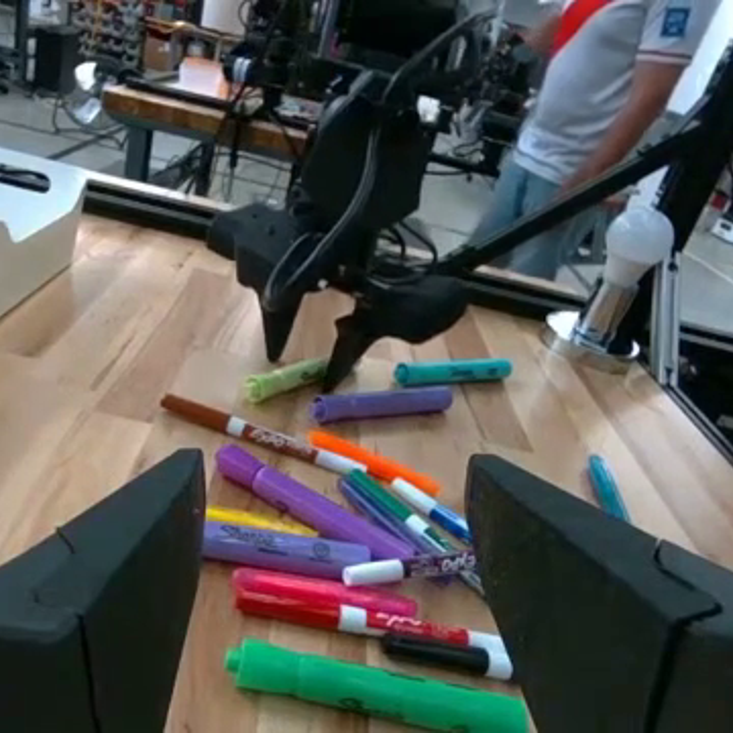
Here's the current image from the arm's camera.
Q1. Drawing a vertical line through the purple marker at pixel (277, 489), how many of the green marker at pixel (428, 703) and the purple marker at pixel (277, 489) lie strictly to its right in the picture: none or one?
A1. One

Q2. If a laser pointer held at the green marker at pixel (428, 703) put its dot on the purple marker at pixel (277, 489), in which direction across the image was it shining, right or left?
A2. Left

